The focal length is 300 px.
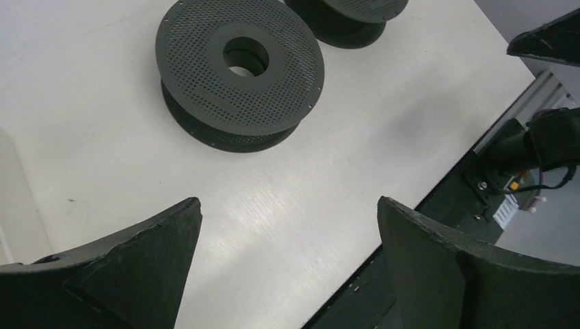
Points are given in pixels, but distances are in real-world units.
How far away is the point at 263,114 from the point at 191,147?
0.340 ft

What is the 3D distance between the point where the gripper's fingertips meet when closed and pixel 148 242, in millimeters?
69

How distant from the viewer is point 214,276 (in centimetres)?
34.8

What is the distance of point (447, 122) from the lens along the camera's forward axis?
0.520 m

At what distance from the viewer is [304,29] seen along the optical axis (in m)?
0.387

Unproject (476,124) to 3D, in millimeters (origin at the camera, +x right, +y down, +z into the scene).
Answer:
(342, -93, 542)

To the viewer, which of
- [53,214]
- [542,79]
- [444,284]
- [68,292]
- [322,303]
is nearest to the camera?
[68,292]

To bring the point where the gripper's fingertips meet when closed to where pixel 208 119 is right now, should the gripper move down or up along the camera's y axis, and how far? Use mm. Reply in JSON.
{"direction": "up", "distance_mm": 77}

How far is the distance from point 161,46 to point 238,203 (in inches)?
7.80

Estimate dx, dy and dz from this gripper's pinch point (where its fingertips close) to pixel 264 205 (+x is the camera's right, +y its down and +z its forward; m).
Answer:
(-0.031, 0.022, 0.235)

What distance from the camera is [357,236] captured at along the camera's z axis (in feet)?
1.356

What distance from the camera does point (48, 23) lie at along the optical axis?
35.8 centimetres

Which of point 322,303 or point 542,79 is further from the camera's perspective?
point 542,79

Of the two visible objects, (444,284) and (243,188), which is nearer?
(444,284)

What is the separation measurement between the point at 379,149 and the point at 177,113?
0.963 ft

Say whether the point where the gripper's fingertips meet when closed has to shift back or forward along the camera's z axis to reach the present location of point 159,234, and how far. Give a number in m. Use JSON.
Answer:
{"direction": "back", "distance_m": 0.046}

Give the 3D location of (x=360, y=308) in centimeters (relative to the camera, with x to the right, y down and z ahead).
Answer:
(9.1, 17.3, 39.0)

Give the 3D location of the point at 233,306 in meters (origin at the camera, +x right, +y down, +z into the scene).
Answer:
(-0.065, 0.151, 0.347)

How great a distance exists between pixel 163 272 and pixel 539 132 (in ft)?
1.774

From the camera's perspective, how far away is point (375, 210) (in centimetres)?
43.2

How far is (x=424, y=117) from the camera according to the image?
50.6cm

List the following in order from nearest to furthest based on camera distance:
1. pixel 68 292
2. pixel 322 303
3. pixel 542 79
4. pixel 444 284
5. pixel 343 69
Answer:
pixel 68 292 < pixel 444 284 < pixel 322 303 < pixel 343 69 < pixel 542 79

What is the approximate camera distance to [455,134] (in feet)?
1.702

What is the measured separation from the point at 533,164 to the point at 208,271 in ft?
1.669

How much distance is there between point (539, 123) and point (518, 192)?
0.460 feet

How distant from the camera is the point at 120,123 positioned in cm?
35.5

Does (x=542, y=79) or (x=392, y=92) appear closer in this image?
(x=392, y=92)
